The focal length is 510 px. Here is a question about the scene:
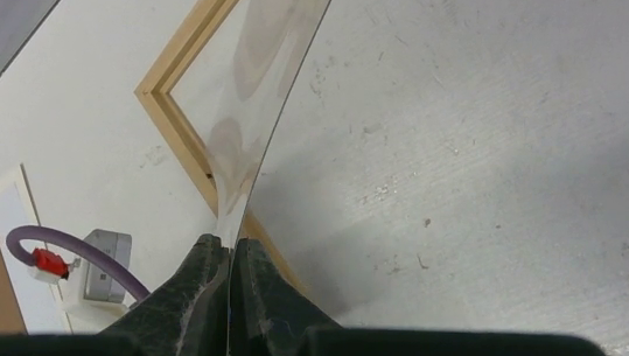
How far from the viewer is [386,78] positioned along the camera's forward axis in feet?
1.168

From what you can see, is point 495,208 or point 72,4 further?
point 72,4

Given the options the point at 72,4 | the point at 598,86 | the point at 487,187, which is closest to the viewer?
the point at 598,86

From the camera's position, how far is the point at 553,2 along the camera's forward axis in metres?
0.309

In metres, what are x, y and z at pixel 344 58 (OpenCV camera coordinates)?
(0.020, -0.085, 0.370)

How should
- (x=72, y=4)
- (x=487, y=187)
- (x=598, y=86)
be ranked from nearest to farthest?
1. (x=598, y=86)
2. (x=487, y=187)
3. (x=72, y=4)

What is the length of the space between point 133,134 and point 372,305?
0.896 feet

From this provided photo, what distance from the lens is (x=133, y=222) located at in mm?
484

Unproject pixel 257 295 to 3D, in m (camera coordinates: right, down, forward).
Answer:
(-0.011, 0.022, 0.095)

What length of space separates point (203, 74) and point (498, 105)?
23.4 cm

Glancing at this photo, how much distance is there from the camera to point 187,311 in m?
0.085

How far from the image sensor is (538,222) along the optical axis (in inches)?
12.70

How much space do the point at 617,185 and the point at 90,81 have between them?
0.452 meters

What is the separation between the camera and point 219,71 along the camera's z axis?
1.378ft

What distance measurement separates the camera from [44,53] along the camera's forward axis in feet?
1.733

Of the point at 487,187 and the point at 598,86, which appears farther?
the point at 487,187

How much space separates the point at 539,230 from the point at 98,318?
43.4cm

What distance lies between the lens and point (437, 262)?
1.154ft

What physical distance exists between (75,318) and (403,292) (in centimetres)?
38.6

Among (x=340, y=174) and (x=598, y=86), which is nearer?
(x=598, y=86)

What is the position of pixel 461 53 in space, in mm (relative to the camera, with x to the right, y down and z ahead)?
(90, -78, 333)

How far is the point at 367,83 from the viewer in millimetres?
363

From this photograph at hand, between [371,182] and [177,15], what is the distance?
0.227 metres
